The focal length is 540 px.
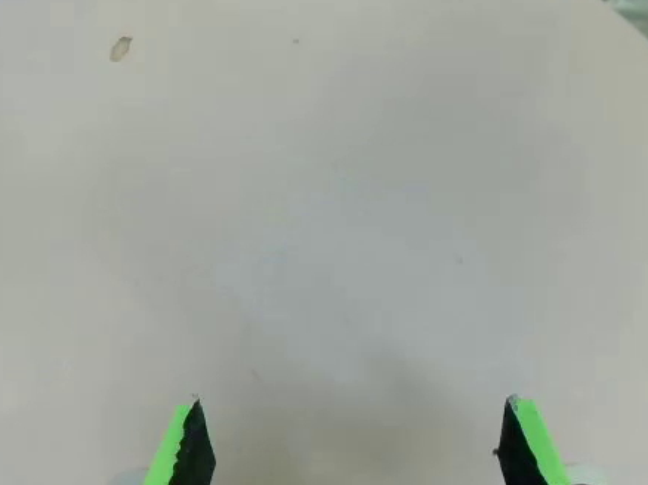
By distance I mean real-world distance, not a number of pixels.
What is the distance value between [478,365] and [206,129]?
0.18 metres

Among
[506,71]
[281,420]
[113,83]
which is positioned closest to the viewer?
[281,420]

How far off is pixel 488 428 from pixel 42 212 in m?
0.25

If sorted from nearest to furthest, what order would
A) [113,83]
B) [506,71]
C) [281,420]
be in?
[281,420] < [113,83] < [506,71]

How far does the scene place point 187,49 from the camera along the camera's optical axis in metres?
0.27

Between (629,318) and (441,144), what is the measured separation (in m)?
0.14

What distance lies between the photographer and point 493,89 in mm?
285

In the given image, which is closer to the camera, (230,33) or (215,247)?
(215,247)

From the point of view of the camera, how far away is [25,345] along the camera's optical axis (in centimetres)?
23.5

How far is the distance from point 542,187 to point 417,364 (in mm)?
119

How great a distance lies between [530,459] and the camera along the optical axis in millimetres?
109

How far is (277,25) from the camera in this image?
280 mm

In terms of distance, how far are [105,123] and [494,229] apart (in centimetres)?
21.0

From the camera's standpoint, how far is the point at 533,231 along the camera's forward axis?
0.886 ft

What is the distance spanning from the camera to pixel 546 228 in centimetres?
27.1

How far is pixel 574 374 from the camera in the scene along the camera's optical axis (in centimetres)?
25.7

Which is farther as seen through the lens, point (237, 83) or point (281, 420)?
point (237, 83)

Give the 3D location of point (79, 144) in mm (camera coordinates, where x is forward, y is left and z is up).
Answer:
(257, 128, 51)

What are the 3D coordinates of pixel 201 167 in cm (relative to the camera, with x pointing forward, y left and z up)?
(26.0, 6.1, 3.7)

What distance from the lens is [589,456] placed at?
0.813 feet

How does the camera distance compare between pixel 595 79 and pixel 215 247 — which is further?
pixel 595 79

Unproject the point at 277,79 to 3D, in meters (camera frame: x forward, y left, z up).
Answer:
(0.273, 0.025, 0.086)

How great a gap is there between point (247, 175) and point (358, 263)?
70 millimetres
